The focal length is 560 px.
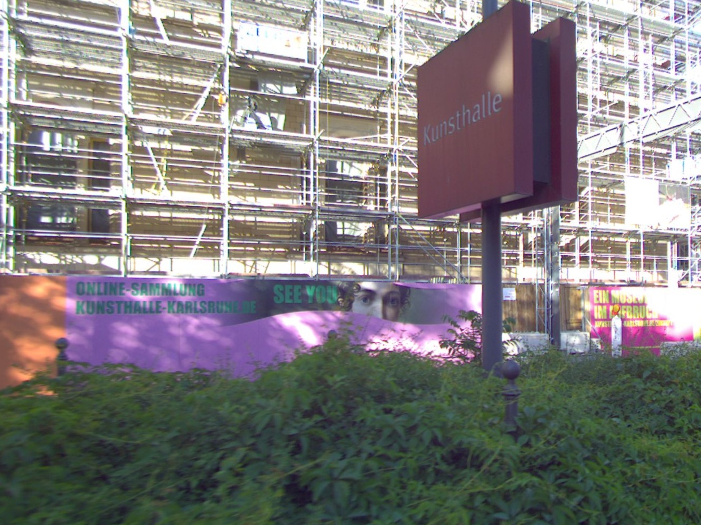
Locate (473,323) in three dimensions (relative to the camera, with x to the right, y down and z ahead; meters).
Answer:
(2.99, 1.42, 13.30)

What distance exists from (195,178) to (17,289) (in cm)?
871

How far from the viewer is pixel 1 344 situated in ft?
32.5

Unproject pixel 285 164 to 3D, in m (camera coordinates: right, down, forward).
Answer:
(-2.10, -3.10, 19.04)

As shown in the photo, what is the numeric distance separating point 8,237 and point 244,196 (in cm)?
642

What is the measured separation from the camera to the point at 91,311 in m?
10.4

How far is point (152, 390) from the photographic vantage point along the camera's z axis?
1058 centimetres

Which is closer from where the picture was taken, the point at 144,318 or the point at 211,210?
the point at 144,318

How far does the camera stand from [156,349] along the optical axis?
10683 mm

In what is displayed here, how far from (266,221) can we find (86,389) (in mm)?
9347

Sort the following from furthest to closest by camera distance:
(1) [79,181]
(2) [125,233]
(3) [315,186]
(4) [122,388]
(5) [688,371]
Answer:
(3) [315,186] > (1) [79,181] > (2) [125,233] > (4) [122,388] > (5) [688,371]

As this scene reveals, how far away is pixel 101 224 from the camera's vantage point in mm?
17901

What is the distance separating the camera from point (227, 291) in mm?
11174

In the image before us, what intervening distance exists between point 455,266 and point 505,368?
438 inches

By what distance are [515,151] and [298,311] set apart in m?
8.10

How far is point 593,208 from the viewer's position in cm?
2259

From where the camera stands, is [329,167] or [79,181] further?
[329,167]

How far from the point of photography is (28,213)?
1742 centimetres

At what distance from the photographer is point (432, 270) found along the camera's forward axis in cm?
2036

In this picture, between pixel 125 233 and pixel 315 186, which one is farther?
pixel 315 186

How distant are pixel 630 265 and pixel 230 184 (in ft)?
49.1

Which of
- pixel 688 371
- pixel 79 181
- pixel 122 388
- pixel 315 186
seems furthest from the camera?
pixel 315 186

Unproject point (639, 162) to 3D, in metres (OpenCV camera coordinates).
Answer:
(12.85, -4.30, 23.89)
